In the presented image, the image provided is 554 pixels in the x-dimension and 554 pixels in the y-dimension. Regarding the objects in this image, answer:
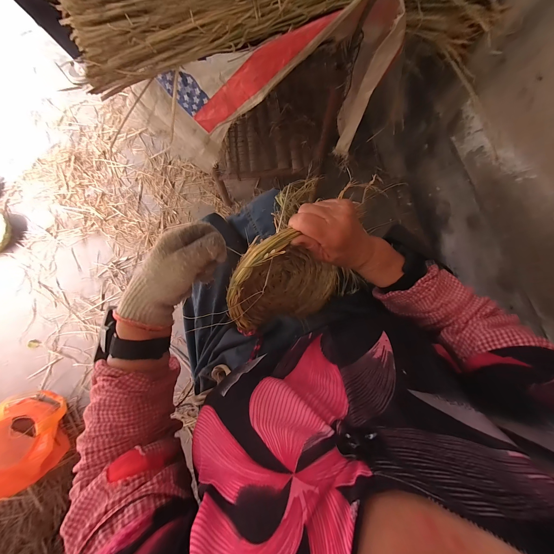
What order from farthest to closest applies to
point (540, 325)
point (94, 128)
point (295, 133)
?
point (94, 128) > point (295, 133) > point (540, 325)

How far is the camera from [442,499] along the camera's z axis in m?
0.14

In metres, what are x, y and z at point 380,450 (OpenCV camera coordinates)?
(0.072, 0.121, 0.166)

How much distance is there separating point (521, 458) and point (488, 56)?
2.738ft

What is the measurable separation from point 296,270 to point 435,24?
2.035 feet

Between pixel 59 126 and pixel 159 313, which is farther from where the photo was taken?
pixel 59 126

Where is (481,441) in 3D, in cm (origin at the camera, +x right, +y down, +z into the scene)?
(13.9, 11.2, 16.2)

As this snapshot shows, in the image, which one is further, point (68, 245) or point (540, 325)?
point (68, 245)

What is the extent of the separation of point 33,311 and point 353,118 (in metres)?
1.25

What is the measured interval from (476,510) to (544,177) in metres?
0.70

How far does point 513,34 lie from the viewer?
52.1 centimetres

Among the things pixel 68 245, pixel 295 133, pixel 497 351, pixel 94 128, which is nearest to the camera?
pixel 497 351

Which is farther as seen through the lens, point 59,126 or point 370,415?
point 59,126

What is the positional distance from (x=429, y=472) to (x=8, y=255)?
1.41 metres

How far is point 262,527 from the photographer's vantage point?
0.16 meters

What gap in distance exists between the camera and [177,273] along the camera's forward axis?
10.59 inches

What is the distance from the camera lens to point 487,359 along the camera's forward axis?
0.822ft

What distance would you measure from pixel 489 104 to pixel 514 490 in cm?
81.9

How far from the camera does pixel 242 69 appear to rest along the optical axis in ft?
1.50

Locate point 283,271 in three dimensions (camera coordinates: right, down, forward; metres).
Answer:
(0.010, -0.008, 0.371)

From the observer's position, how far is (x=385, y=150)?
3.191ft

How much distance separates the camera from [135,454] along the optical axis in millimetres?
238

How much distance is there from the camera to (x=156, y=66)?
453 mm
